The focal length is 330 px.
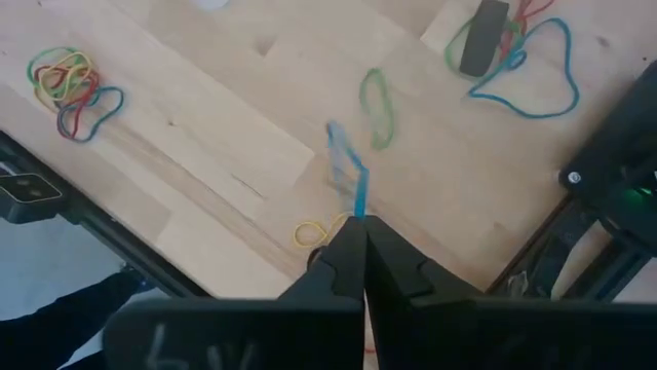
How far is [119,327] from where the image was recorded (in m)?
0.036

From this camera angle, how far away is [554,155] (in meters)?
0.295

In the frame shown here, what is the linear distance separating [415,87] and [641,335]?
29.7cm

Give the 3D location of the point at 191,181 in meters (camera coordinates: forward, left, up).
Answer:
(0.344, 0.140, 0.003)

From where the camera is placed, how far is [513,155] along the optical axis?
30.0cm

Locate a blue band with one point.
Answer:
[347,169]

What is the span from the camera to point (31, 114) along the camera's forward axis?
1.199 ft

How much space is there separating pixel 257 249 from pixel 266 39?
0.208m

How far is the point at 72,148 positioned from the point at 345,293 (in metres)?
0.415

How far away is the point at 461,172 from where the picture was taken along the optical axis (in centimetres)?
30.7

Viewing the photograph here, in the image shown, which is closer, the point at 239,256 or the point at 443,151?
the point at 443,151

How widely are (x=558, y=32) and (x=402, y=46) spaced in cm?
13.4

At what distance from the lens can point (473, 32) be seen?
29.7cm

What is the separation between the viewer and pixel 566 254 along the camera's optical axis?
273 mm

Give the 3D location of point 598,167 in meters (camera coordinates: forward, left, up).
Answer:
(0.267, -0.220, 0.014)

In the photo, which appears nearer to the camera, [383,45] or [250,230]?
[383,45]

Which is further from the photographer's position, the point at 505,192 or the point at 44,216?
the point at 44,216

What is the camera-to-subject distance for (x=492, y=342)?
0.036 m
